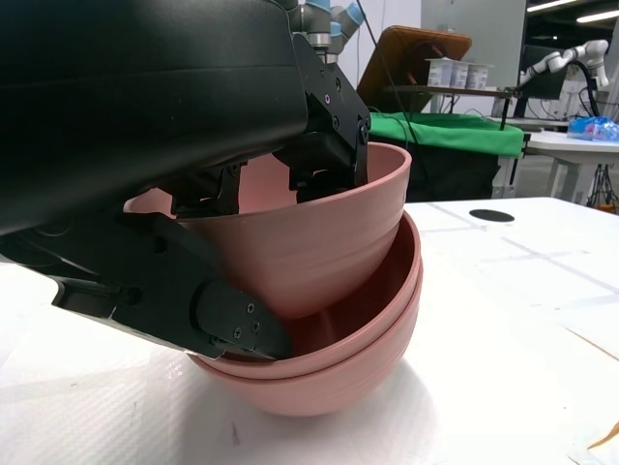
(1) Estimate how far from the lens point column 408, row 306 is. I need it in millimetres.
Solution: Point column 408, row 306 sits about 141 millimetres away.
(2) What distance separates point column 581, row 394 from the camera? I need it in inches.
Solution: I'd estimate 7.9 inches.
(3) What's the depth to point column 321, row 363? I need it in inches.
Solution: Around 5.2 inches.
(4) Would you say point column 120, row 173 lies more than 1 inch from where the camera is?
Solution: Yes.
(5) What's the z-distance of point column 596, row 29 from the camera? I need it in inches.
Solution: Roughly 171.3 inches.
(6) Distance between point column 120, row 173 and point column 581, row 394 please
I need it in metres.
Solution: roughly 0.239 metres
